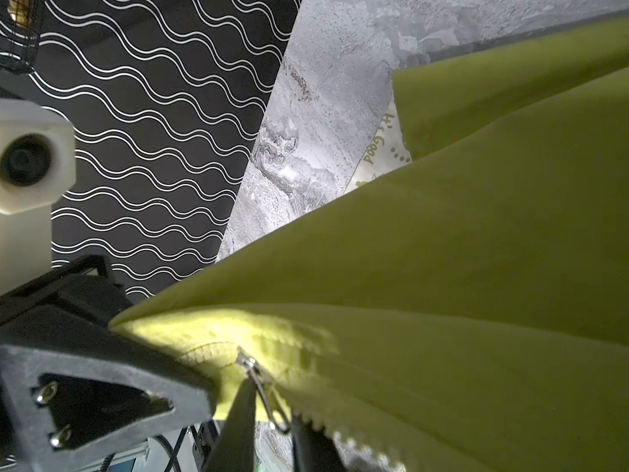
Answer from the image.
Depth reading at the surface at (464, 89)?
around 8.8 in
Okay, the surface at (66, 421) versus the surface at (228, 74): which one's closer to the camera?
the surface at (66, 421)
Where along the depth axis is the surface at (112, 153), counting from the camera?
around 15.0 in
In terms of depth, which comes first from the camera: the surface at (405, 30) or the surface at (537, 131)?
the surface at (537, 131)
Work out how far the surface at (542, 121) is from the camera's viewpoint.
around 7.0 in
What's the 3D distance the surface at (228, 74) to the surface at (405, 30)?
around 11.2 in
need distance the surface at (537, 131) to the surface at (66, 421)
around 10.2 in
